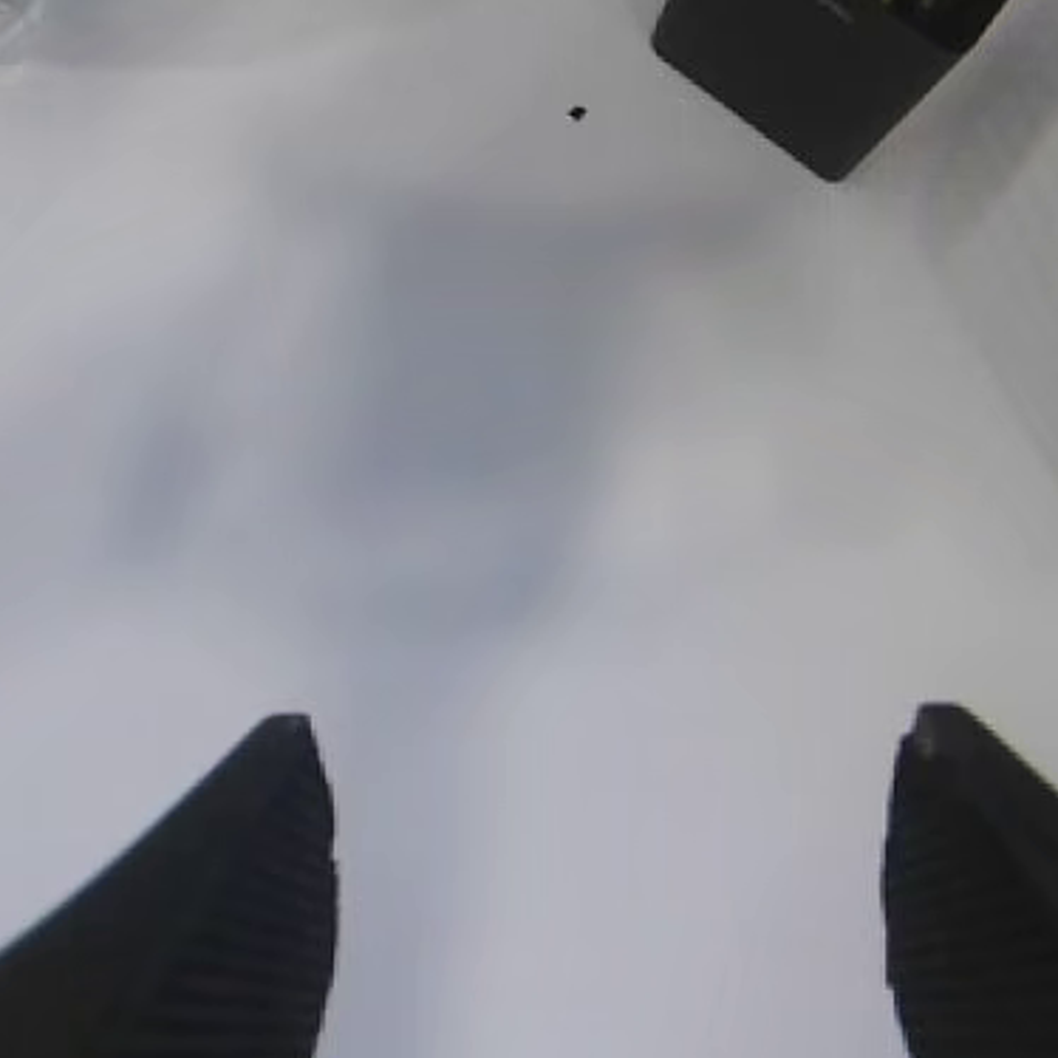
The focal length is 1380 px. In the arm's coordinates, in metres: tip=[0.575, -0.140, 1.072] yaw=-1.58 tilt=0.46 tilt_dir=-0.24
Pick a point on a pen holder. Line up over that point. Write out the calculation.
Pen holder: pixel (770, 24)
Going straight down, the gripper lands at: (474, 571)
Gap right in the image ≈ 0.079 m
Gap up in the image ≈ 0.148 m
Image right, in the arm's axes = (cos(yaw), sin(yaw)) = (cos(-1.58), sin(-1.58)) = (-0.009, -1.000)
Image up, in the arm's axes = (-sin(yaw), cos(yaw)) = (1.000, -0.009)
Move = gap right × image right + gap up × image up = 0.079 × (-0.009, -1.000) + 0.148 × (1.000, -0.009) = (0.147, -0.080) m
New position = tip + move = (0.575, -0.140) + (0.147, -0.080) = (0.722, -0.220) m
Length of the move = √(0.147² + (-0.080)²) = 0.167 m
Lined up to begin with (within 0.02 m)? 0.167 ≥ 0.02, so no
